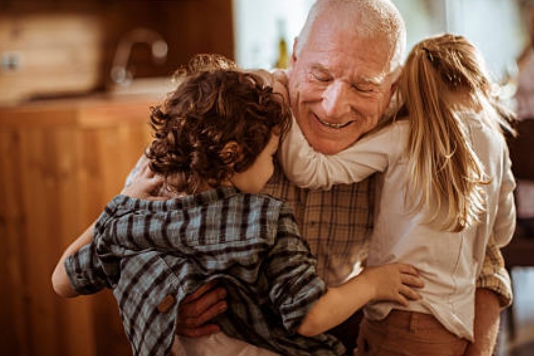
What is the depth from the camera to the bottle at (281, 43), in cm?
289.8
